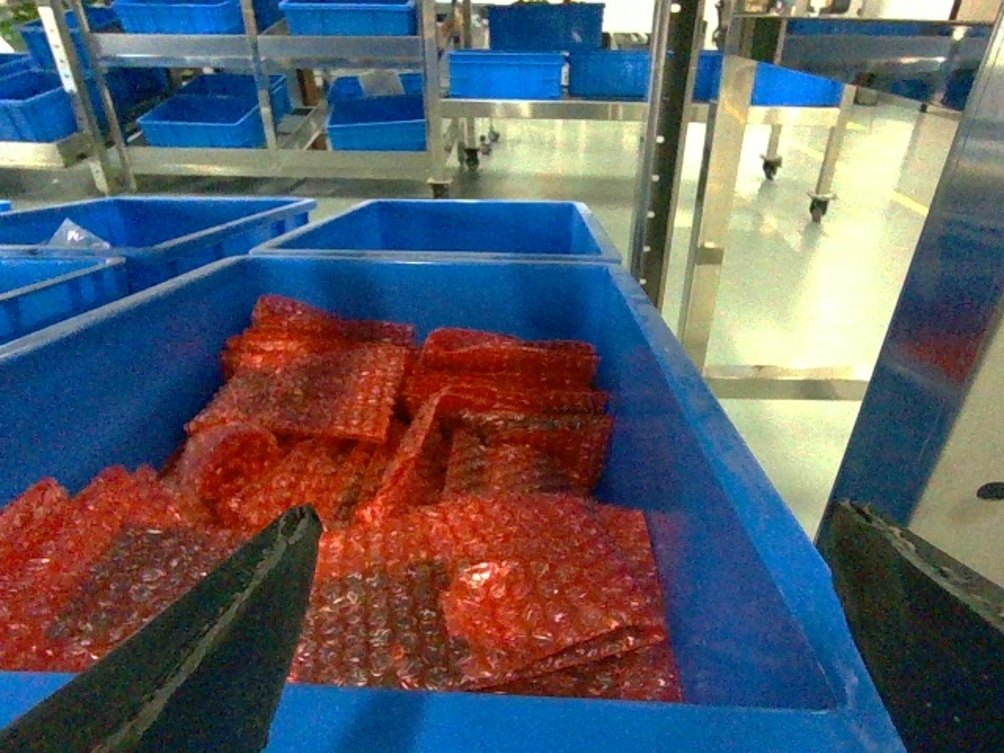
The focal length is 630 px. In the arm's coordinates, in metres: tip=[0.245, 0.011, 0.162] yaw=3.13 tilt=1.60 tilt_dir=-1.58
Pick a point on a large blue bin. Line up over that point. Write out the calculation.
Large blue bin: pixel (102, 392)
Spot straight below the gripper: (553, 727)
Error right in the image ≈ -0.254 m
Error up in the image ≈ 0.245 m
Image right, in the arm's axes = (cos(yaw), sin(yaw)) = (cos(3.13), sin(3.13)) = (-1.000, 0.012)
Image up, in the arm's axes = (-sin(yaw), cos(yaw)) = (-0.012, -1.000)
Move = error right * image right + error up * image up = -0.254 * (-1.000, 0.012) + 0.245 * (-0.012, -1.000) = (0.251, -0.248) m
Target = tip + move = (0.245, 0.011) + (0.251, -0.248) = (0.496, -0.237) m
Length of the move = sqrt(0.251^2 + (-0.248)^2) = 0.353 m
Lined up before the move (within 0.02 m)? 0.353 >= 0.02, so no
